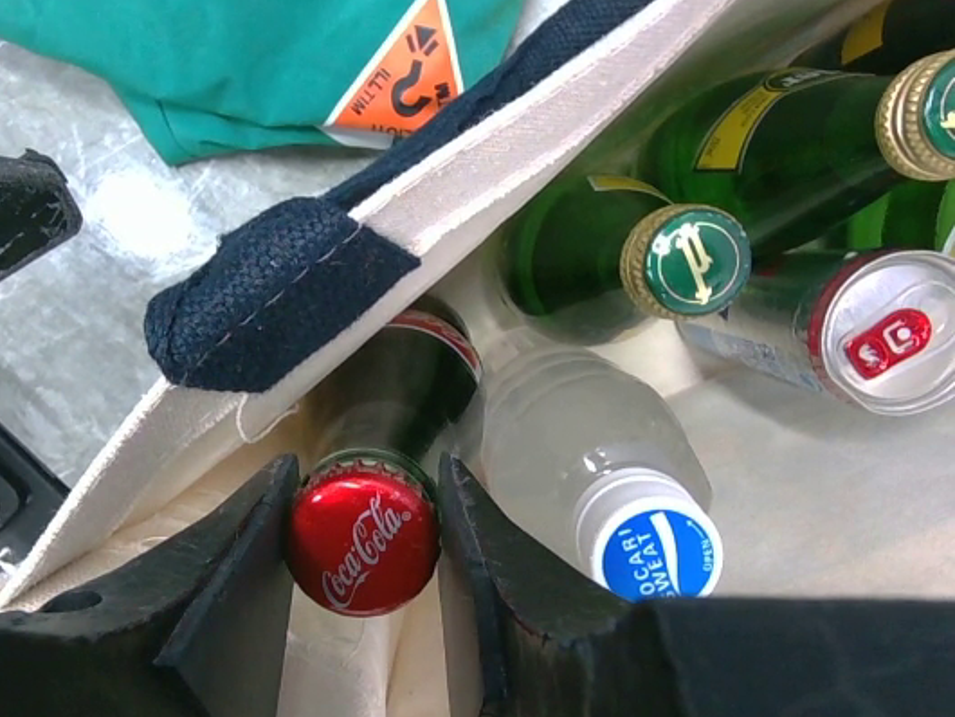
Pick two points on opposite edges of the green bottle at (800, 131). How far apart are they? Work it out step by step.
True size ≈ 5.7 cm
Edge pixels: (791, 69), (817, 236)
Size in the image = sqrt((817 - 791)^2 + (236 - 69)^2) = 169 px
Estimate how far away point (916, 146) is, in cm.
16.2
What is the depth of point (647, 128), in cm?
29.3
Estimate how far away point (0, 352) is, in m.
0.375
